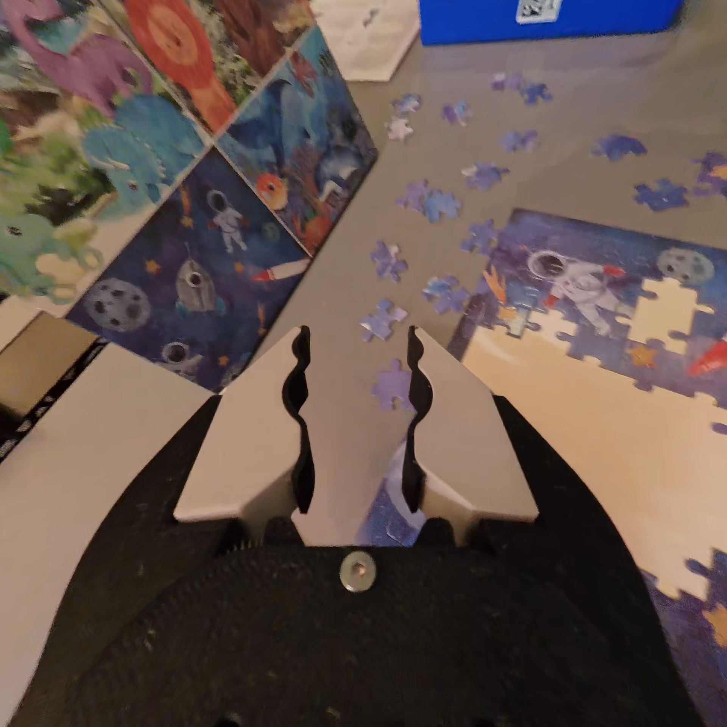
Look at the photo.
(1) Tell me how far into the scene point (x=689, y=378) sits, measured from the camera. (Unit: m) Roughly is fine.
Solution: 0.20
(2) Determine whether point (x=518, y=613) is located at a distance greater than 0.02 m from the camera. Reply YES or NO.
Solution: YES.
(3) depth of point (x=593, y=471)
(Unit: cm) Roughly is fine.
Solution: 18
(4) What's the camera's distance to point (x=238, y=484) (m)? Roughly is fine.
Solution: 0.07
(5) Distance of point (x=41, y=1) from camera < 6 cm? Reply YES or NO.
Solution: NO.
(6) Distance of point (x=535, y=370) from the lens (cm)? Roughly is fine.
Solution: 21
